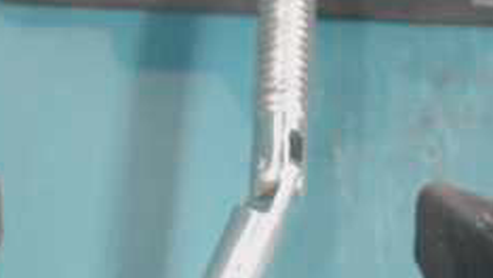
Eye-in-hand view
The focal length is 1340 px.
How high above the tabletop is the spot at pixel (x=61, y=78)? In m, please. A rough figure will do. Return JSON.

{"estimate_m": 0.00}

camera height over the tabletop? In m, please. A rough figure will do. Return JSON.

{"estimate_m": 0.28}

